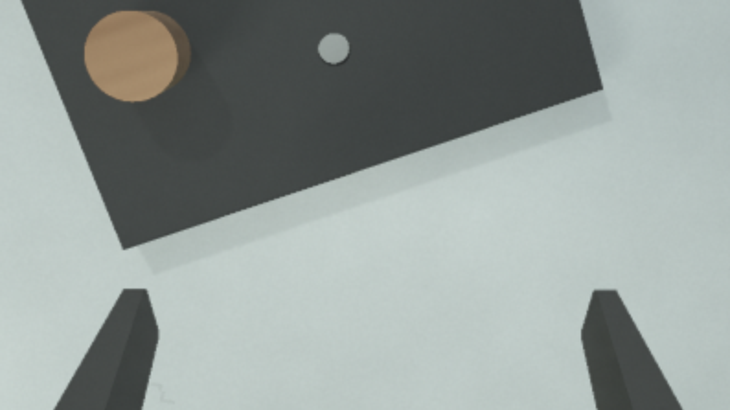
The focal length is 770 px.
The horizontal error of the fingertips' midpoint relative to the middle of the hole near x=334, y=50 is 37 mm.
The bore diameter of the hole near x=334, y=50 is 6 mm.
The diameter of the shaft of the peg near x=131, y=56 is 15 mm.
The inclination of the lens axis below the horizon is 75 degrees.
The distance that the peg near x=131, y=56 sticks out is 14 mm.
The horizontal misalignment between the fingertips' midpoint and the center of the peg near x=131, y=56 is 53 mm.
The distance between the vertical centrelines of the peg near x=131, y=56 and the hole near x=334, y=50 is 33 mm.
